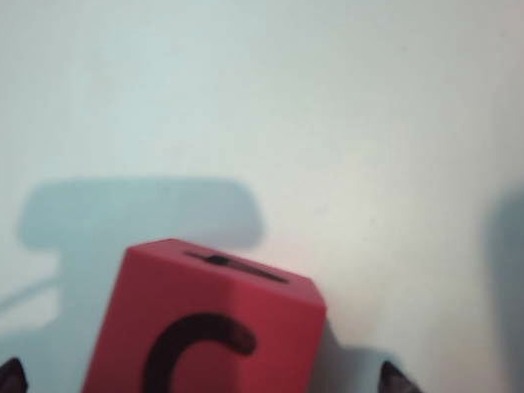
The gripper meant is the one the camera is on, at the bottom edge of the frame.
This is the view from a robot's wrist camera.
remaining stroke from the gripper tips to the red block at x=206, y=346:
1 centimeter
